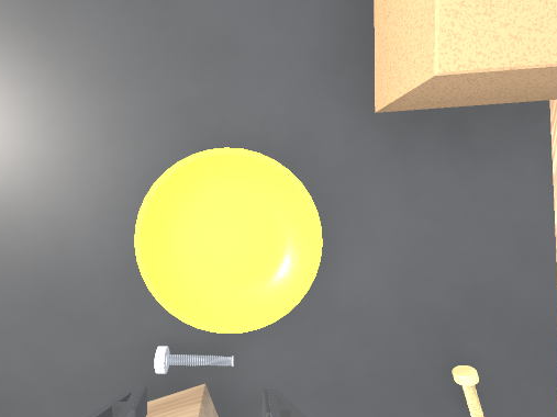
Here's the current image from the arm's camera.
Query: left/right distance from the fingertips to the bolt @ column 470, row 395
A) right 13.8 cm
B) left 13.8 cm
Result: A
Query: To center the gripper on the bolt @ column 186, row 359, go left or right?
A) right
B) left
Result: B
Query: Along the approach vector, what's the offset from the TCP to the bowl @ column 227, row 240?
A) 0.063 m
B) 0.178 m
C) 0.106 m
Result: A
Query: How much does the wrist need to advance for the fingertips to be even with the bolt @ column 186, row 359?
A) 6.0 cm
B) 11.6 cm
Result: A
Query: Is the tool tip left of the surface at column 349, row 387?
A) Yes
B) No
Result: A
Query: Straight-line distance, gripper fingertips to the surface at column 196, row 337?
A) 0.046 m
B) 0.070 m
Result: B
